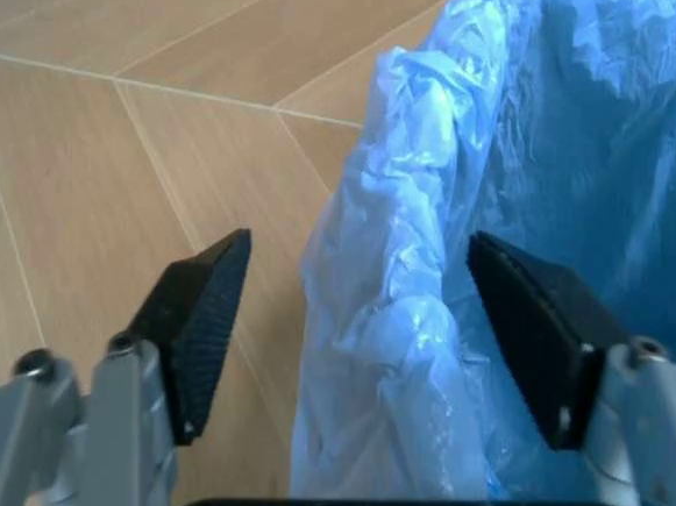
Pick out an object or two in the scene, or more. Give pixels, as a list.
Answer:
- crinkly light-blue bag [426,320]

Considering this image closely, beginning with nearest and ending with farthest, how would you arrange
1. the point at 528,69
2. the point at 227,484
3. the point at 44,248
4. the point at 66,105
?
1. the point at 528,69
2. the point at 227,484
3. the point at 44,248
4. the point at 66,105

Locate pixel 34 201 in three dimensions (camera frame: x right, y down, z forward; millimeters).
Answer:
(-304, -38, 366)

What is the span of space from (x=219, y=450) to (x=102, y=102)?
325 millimetres

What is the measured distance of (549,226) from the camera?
209 millimetres

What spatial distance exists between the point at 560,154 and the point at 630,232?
0.051 metres

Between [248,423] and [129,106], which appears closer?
[248,423]

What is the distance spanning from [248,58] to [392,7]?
0.668ft

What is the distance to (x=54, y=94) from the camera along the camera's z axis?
0.420 m

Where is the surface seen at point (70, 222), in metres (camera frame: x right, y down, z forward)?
(-0.263, -0.022, 0.361)

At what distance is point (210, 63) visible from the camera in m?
0.452

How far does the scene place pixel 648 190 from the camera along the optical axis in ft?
0.608

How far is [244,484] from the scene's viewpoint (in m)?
0.287

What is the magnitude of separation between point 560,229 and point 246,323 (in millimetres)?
247

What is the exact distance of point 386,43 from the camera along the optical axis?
0.482m

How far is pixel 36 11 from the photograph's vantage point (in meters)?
0.470

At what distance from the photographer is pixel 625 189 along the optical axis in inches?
7.48

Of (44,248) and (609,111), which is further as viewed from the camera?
(44,248)
